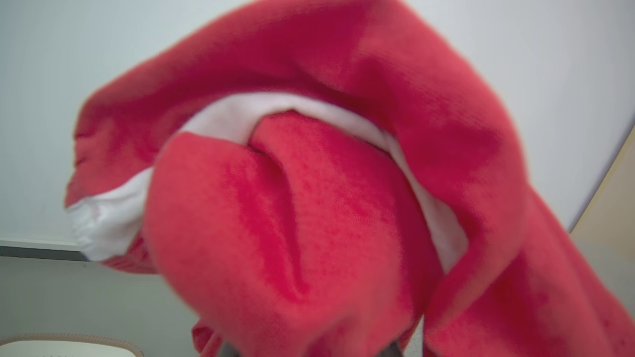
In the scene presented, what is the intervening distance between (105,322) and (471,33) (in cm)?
122.9

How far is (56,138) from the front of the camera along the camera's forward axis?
1.969 feet

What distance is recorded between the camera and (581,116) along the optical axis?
0.727 metres

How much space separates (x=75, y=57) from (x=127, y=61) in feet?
0.394

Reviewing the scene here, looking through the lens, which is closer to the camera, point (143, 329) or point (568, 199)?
point (143, 329)

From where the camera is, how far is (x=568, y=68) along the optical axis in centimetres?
66.6

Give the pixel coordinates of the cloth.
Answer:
(307, 208)

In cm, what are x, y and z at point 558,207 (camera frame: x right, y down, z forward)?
(88.9, 3.4, 85.3)

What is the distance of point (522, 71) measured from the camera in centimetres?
66.6

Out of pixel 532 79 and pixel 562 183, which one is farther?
pixel 562 183

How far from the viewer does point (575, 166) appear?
0.802 m

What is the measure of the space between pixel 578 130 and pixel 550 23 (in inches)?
14.19

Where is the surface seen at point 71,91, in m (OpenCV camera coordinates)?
(-0.606, -0.262, 0.565)

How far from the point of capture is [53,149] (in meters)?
0.609

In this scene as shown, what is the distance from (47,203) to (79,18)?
1.670ft

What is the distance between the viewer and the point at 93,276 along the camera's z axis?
73.3cm

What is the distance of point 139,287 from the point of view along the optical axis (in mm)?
731

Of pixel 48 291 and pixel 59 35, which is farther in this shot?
pixel 48 291
